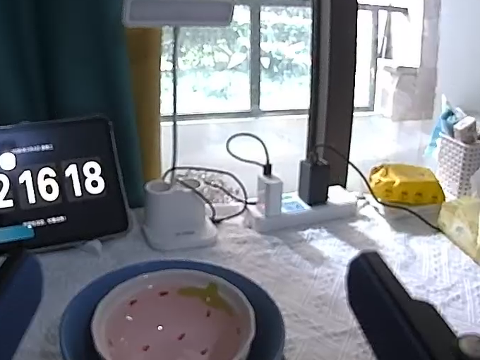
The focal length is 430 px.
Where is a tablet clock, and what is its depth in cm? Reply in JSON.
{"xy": [34, 183], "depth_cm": 56.8}
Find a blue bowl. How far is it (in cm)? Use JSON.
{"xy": [78, 349], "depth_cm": 27.7}
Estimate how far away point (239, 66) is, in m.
2.242
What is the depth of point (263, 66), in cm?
225.6
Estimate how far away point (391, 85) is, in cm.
227.9
